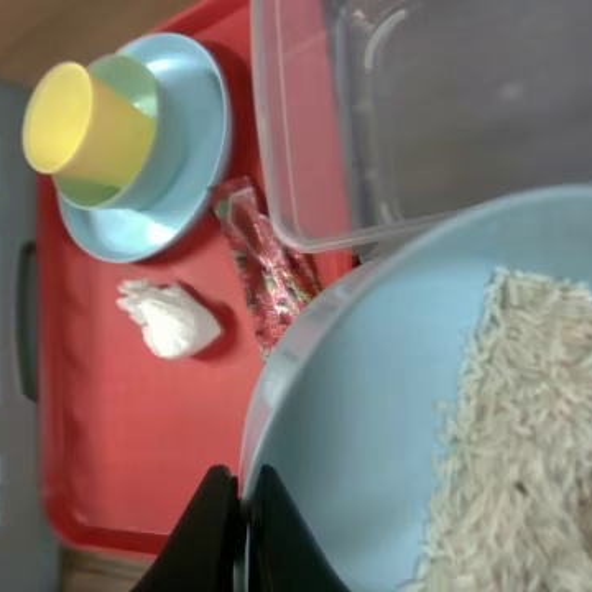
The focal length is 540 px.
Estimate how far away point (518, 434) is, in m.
0.126
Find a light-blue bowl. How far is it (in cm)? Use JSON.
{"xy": [365, 362], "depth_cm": 12.2}
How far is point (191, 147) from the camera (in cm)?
40.1
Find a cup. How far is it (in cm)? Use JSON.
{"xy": [87, 130], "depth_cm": 34.4}
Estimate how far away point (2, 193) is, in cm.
47.5
